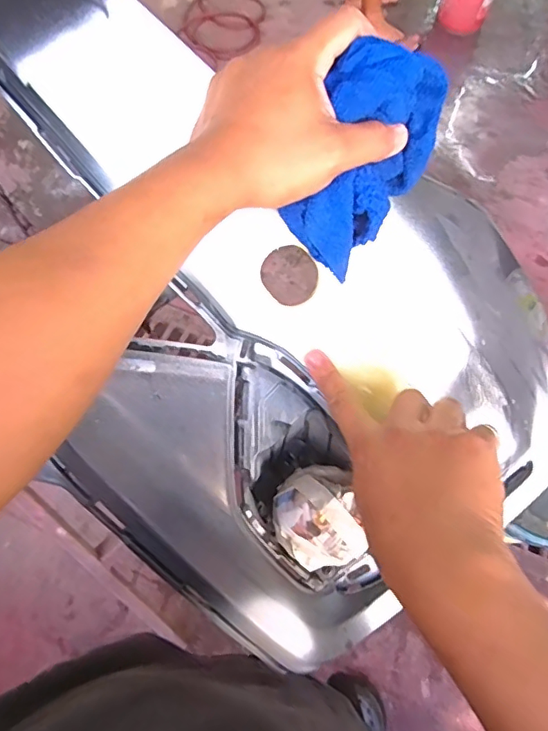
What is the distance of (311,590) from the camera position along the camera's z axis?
50.9 centimetres

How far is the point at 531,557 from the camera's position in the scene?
1.295m

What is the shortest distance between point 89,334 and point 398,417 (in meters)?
0.212

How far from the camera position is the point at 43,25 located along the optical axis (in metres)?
0.398

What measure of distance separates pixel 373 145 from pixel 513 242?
1680 millimetres

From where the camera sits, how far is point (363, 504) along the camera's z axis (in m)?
0.340

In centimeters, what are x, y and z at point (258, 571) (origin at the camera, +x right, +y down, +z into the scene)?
(-1.3, 17.8, 45.9)

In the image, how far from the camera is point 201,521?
42.7cm

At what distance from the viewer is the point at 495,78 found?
87.79 inches

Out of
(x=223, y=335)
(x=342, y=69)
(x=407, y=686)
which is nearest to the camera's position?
(x=342, y=69)

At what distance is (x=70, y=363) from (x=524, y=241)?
6.158ft

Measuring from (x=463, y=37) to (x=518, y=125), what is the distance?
0.592 m

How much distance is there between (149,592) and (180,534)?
3.240 feet

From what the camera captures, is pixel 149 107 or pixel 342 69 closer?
pixel 342 69

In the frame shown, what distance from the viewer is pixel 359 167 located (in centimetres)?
34.6

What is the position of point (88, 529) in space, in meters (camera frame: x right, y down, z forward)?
(-0.469, 0.415, 1.339)

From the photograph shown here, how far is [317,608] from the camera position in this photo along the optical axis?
1.628ft

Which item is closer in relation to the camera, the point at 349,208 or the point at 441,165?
the point at 349,208

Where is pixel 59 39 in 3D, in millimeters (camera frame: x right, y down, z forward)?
(-160, -242, 395)

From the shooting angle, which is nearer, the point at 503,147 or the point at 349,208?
the point at 349,208

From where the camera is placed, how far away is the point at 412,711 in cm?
112.7

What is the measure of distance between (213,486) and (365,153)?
27.5 cm

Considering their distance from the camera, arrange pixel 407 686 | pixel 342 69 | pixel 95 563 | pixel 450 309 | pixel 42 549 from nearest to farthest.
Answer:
pixel 342 69 → pixel 450 309 → pixel 95 563 → pixel 407 686 → pixel 42 549
